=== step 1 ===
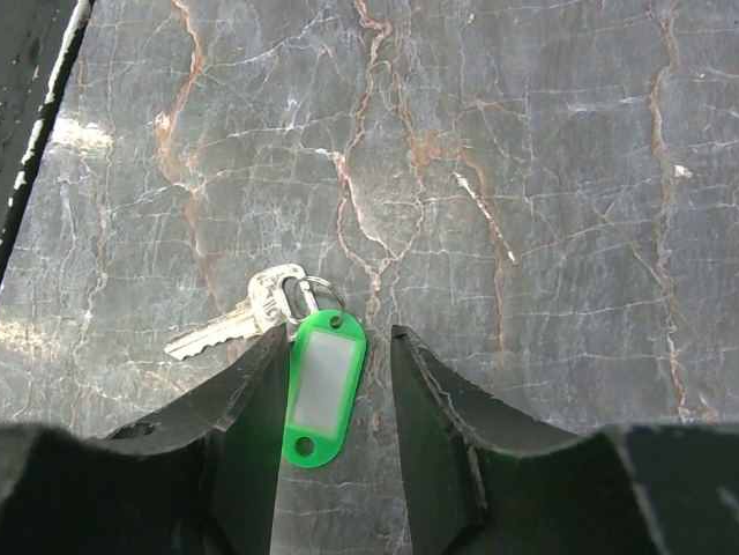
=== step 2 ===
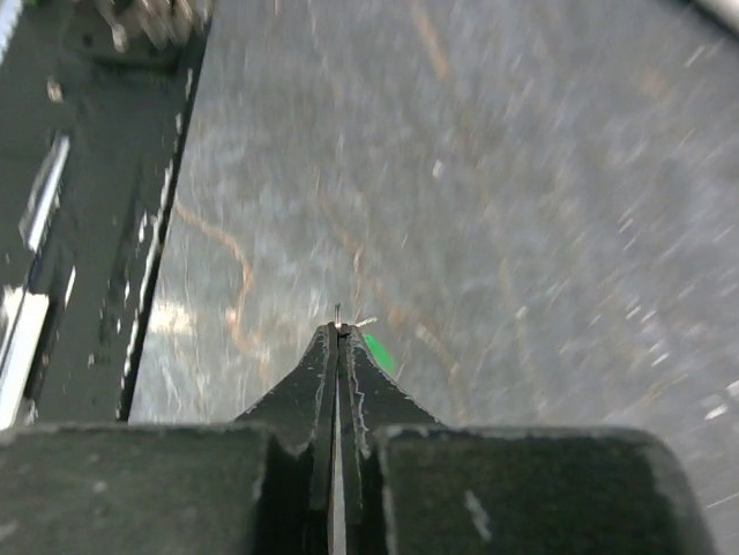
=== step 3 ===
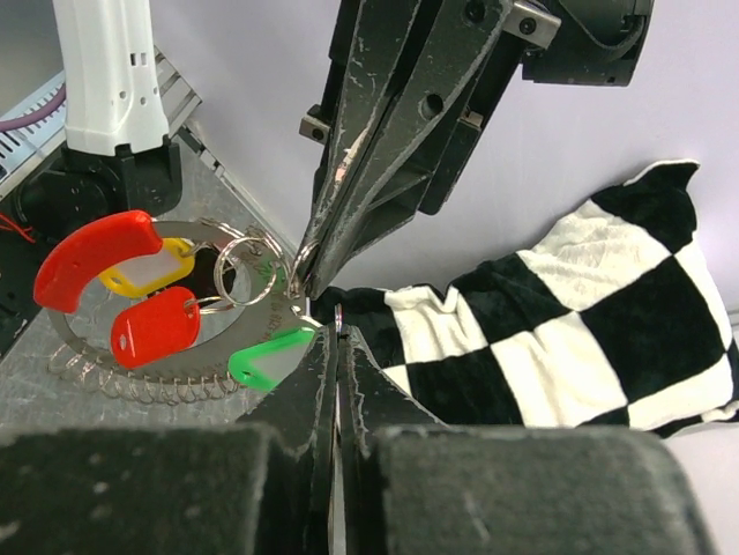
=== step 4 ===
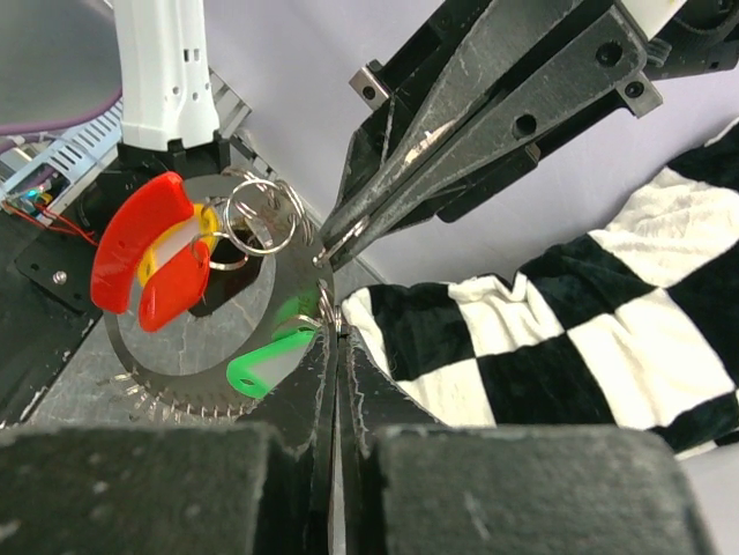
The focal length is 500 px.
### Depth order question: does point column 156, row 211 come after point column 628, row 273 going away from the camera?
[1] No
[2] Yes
1

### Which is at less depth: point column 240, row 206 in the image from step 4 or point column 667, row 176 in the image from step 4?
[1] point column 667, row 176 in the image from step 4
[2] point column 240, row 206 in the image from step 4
2

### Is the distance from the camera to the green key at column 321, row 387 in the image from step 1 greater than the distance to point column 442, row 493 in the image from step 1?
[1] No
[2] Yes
2

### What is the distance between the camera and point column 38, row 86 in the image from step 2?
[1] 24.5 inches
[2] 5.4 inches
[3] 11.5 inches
3

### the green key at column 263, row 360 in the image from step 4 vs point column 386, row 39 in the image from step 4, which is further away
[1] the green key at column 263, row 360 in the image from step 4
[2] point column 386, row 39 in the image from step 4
2

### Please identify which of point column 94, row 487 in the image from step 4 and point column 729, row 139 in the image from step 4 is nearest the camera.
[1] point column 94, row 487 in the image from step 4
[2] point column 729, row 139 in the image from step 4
1

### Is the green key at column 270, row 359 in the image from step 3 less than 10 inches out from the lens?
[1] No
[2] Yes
2

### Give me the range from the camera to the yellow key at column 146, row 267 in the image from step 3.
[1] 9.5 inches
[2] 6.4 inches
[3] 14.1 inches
2

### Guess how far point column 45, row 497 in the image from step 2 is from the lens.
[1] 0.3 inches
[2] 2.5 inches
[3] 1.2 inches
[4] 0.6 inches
3

